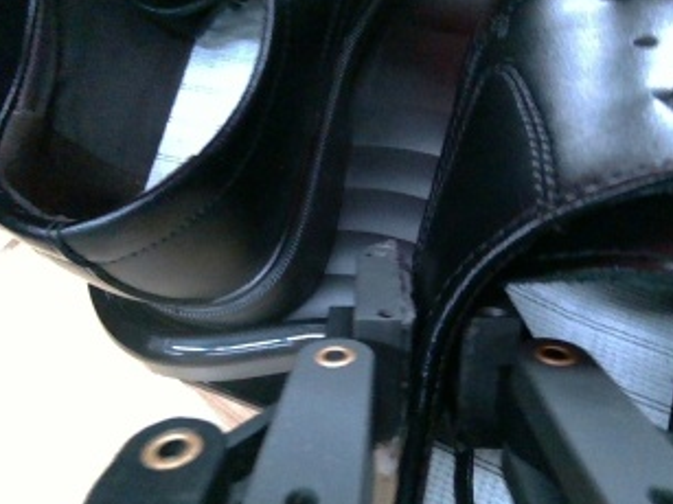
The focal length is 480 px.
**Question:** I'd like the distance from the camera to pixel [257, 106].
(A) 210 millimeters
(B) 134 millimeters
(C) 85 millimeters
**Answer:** B

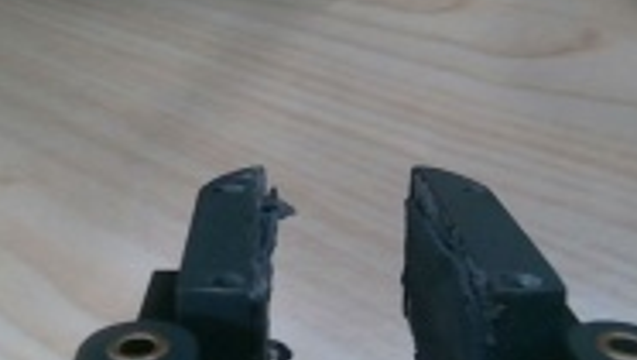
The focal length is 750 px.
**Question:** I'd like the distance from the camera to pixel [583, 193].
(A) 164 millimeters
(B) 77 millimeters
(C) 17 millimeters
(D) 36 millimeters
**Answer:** A

